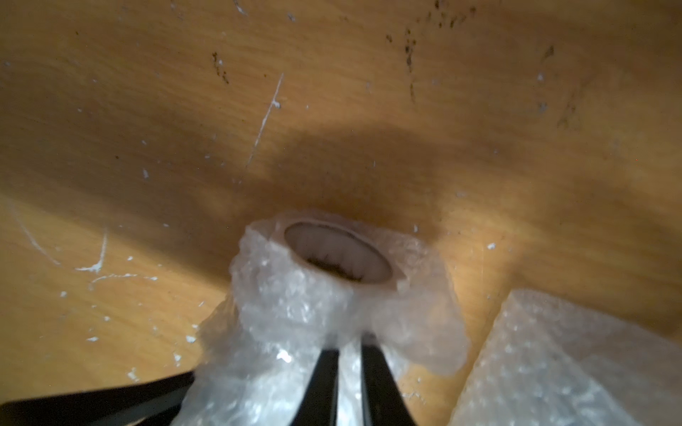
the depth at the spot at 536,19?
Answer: The camera is 4.9 inches from the spot at 536,19.
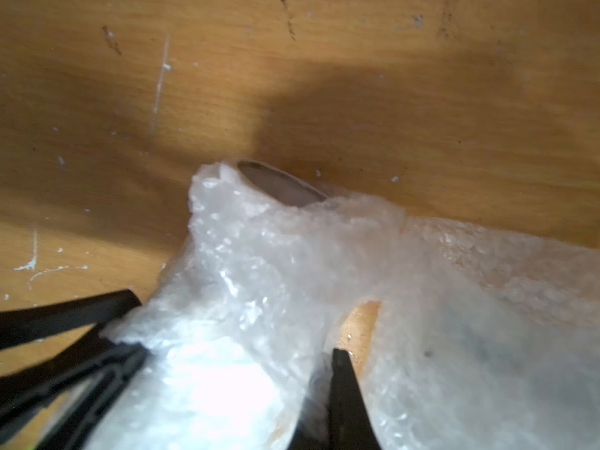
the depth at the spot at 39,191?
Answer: The camera is 8.6 inches from the spot at 39,191.
